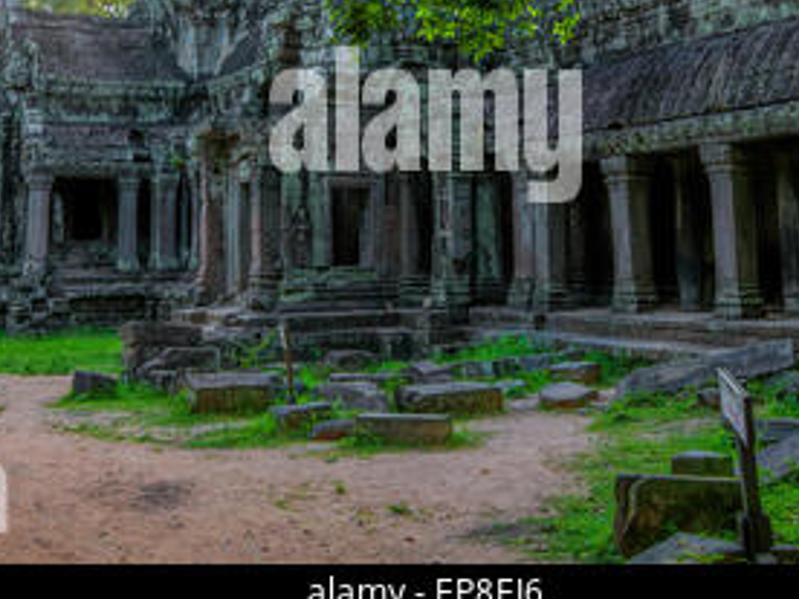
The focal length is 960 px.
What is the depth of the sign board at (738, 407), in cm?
393.0
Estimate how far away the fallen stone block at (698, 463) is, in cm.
567.6
